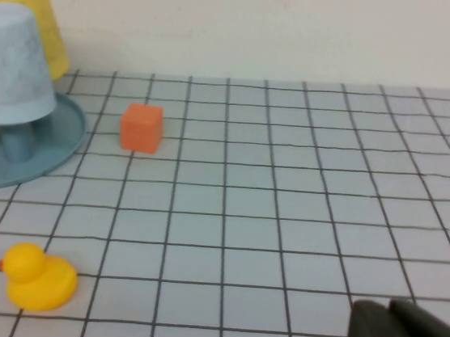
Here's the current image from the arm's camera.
In image coordinates where y increases downward, which object has the smaller y value: the cup or the orange block near 141,120?
The cup
To set a sponge in the same half of the image as the cup, should the robot put it in the left or right half?
Left
If a robot correctly reported which side of the cup the orange block near 141,120 is on, what did it report, right or left?
Right
